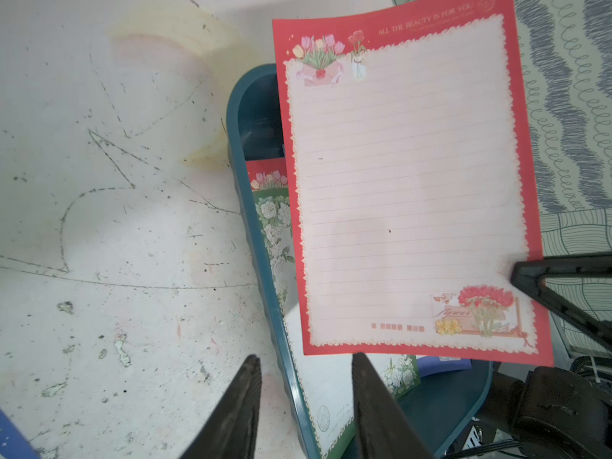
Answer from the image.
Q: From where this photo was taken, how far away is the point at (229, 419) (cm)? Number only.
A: 6.7
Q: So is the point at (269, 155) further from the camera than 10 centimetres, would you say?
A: yes
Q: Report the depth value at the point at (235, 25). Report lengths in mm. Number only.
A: 263
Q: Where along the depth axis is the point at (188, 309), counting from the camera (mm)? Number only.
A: 220
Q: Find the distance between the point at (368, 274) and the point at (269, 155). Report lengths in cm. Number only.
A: 14.7
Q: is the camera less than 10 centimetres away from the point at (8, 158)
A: no
